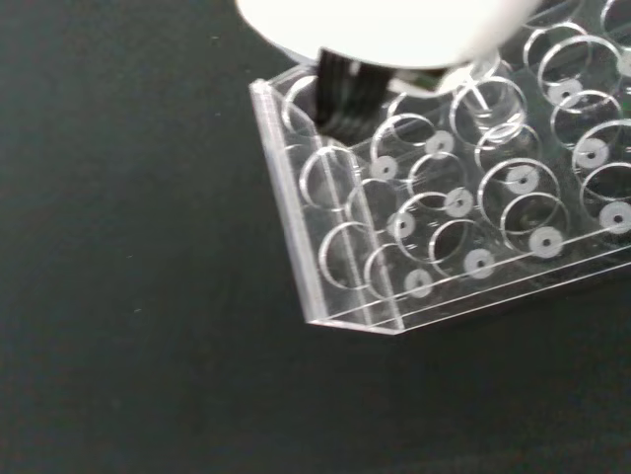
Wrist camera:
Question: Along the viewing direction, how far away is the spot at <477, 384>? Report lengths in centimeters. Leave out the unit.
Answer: 22.0

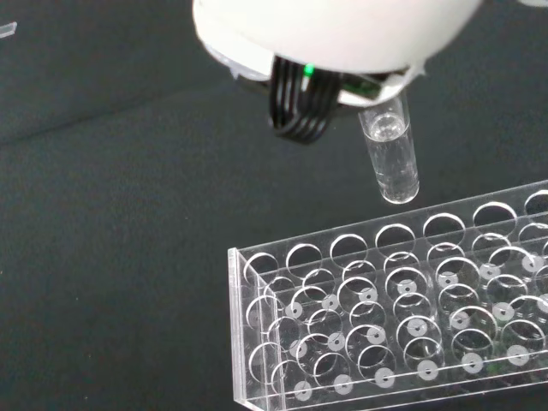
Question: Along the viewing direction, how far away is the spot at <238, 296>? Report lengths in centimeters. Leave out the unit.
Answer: 27.2

